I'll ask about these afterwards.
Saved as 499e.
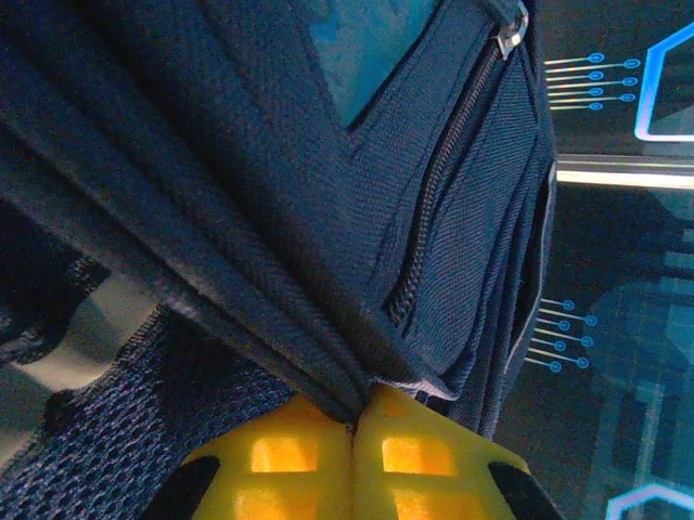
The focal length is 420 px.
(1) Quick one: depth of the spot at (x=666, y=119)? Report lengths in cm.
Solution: Roughly 61.7 cm
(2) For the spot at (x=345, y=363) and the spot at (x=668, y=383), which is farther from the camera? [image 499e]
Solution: The spot at (x=668, y=383)
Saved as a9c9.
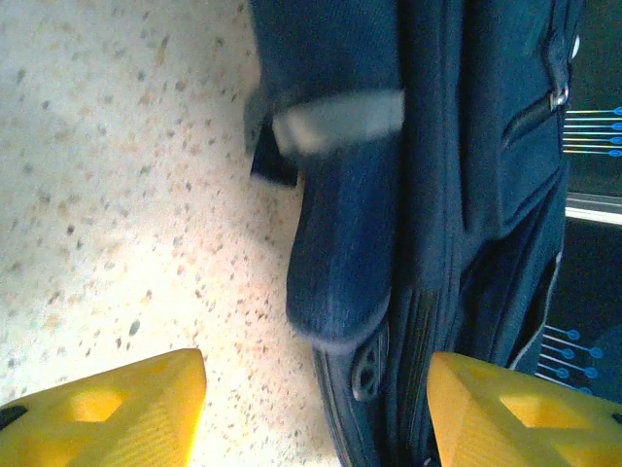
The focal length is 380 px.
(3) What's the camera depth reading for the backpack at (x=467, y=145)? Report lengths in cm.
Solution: Roughly 13.3 cm
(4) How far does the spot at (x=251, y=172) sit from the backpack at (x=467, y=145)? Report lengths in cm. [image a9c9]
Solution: Roughly 8.4 cm
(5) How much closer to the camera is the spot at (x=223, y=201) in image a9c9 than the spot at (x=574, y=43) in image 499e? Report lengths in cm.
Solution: 36.7 cm
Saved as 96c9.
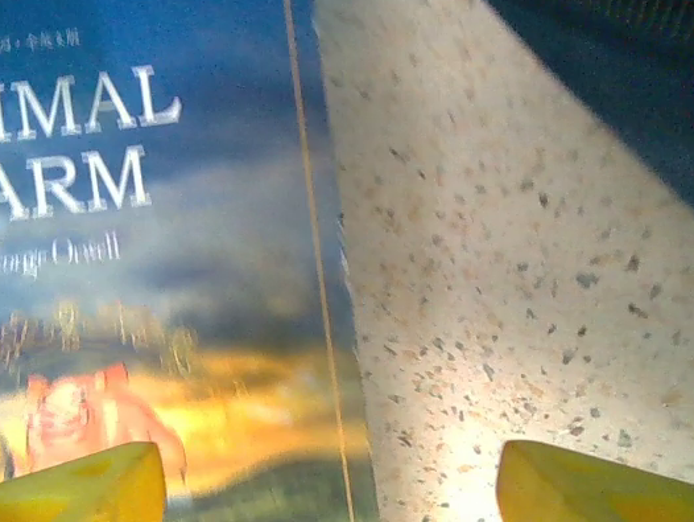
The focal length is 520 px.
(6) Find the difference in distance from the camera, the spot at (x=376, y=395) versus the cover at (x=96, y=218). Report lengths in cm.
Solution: Roughly 2.5 cm
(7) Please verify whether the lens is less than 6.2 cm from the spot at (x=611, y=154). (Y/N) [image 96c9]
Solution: N
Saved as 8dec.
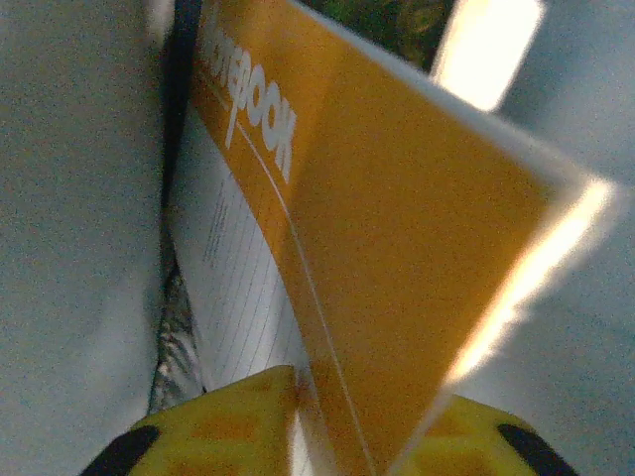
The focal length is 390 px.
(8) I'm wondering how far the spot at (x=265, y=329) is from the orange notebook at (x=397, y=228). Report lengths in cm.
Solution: Roughly 5.7 cm
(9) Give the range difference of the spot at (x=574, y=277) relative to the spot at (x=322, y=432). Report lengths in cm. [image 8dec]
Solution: Roughly 2.7 cm
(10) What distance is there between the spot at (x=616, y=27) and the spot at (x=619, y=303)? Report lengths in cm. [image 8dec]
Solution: Roughly 6.4 cm
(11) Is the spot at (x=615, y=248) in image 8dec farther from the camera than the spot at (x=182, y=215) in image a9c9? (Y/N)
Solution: N
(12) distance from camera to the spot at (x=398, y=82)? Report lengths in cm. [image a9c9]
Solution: Roughly 10.9 cm
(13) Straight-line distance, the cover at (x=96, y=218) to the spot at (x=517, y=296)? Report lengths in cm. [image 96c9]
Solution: Roughly 10.5 cm
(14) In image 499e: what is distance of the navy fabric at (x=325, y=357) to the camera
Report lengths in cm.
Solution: Roughly 7.6 cm
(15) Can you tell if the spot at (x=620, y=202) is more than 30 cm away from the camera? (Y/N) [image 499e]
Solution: Y
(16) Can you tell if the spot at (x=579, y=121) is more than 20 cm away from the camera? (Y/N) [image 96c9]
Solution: N
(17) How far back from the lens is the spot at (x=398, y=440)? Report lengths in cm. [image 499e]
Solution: Roughly 7.1 cm
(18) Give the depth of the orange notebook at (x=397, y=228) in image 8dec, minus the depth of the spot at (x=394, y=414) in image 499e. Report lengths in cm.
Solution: -2.3 cm
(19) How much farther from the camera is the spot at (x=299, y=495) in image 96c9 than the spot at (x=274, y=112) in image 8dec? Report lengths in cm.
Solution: 3.8 cm
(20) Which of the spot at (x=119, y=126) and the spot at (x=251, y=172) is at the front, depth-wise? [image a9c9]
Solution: The spot at (x=119, y=126)
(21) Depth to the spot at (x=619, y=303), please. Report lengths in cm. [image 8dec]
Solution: Roughly 9.4 cm
